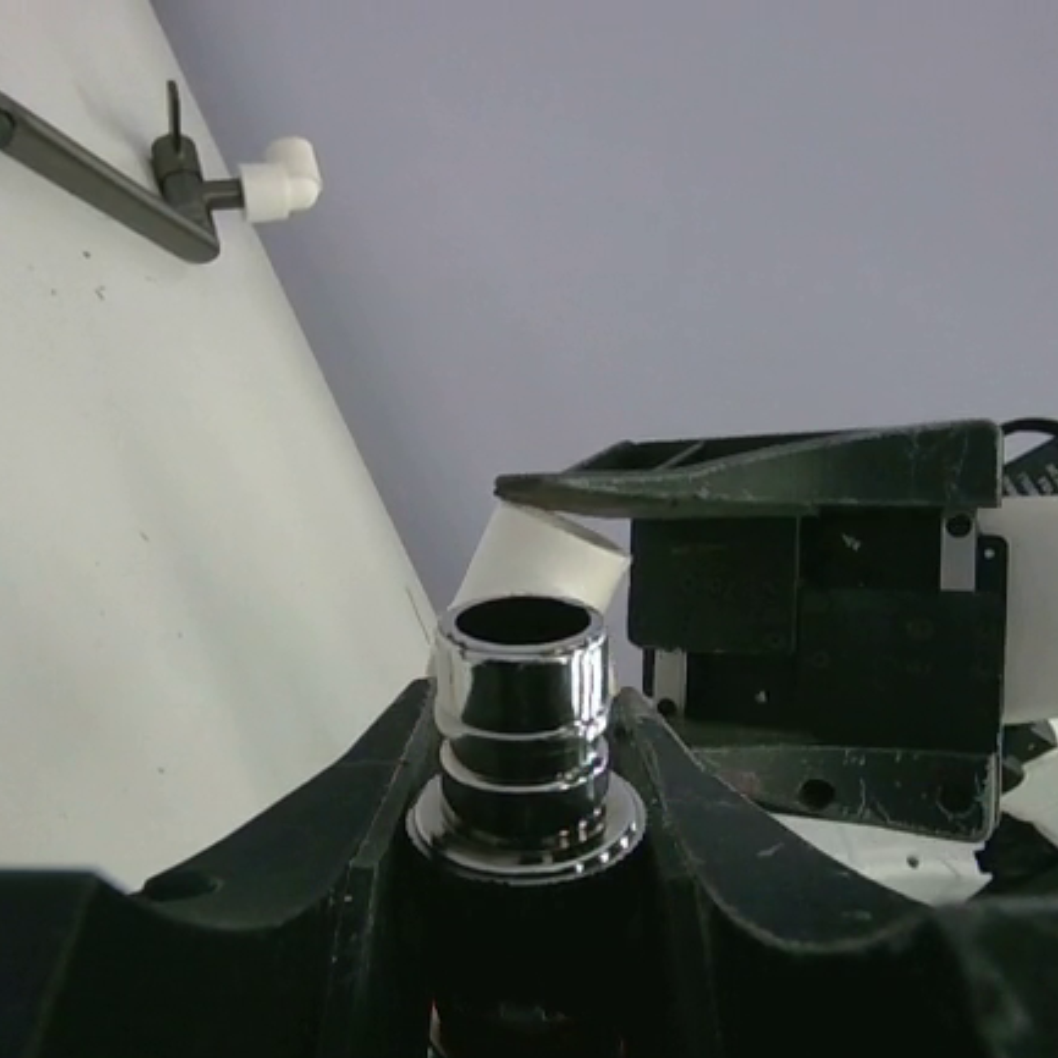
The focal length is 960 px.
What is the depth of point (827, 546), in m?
0.248
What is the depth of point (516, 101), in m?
0.753
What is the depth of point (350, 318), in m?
0.817
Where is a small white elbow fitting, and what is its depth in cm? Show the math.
Pixel: (279, 184)
Endpoints: (241, 189), (317, 170)
Apparent size = sqrt((317 - 241)^2 + (189 - 170)^2) = 78 px
Real size: about 5.4 cm
Distance from the camera = focal length * real size / apparent size = 960 * 5.4 / 78 = 66.5 cm
